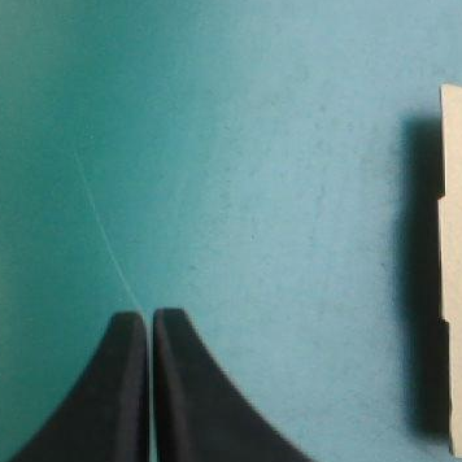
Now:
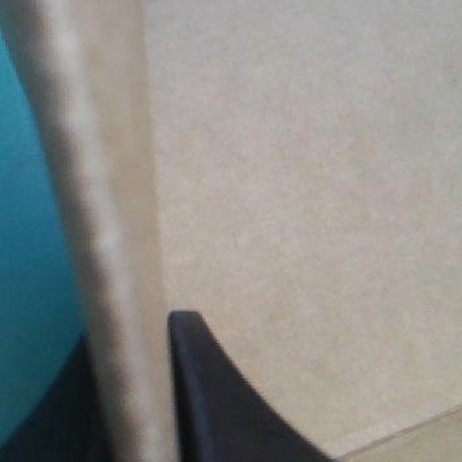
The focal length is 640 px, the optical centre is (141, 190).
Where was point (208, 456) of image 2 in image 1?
on the gripper
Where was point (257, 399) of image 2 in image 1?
on the gripper
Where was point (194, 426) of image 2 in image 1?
on the gripper
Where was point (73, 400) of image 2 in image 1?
on the gripper
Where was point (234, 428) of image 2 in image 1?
on the gripper
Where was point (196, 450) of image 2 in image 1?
on the gripper
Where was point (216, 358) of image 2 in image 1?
on the gripper
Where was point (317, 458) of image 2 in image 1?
on the gripper
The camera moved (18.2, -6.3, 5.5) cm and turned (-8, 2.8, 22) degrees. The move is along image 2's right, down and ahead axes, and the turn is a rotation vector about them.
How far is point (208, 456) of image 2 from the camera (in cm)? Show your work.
Same point in image 1: it moves with the camera, so can't triangulate
Estimated depth ≈ 7.2 cm
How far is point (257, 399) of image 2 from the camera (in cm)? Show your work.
Same point in image 1: it moves with the camera, so can't triangulate
Estimated depth ≈ 8.6 cm
